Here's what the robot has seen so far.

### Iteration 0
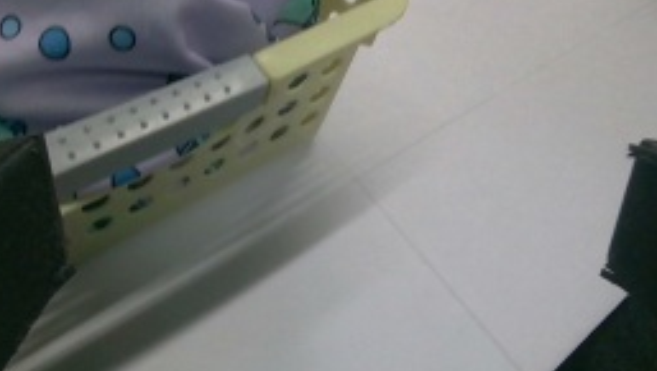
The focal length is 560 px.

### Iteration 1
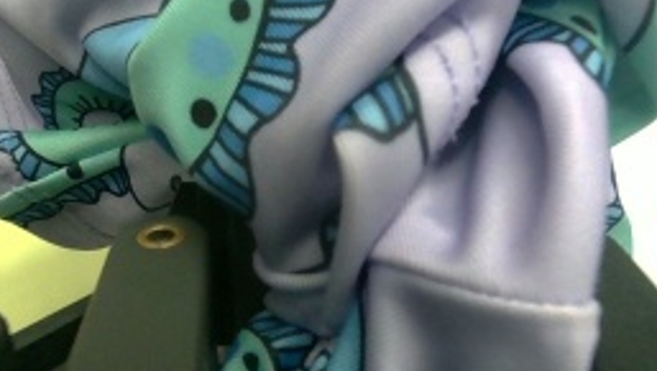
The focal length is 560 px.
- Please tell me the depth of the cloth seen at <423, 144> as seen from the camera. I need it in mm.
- 67 millimetres
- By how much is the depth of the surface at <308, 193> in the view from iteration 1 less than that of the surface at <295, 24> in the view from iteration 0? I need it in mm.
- 116 millimetres
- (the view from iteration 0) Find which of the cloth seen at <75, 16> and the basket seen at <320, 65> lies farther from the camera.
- the basket
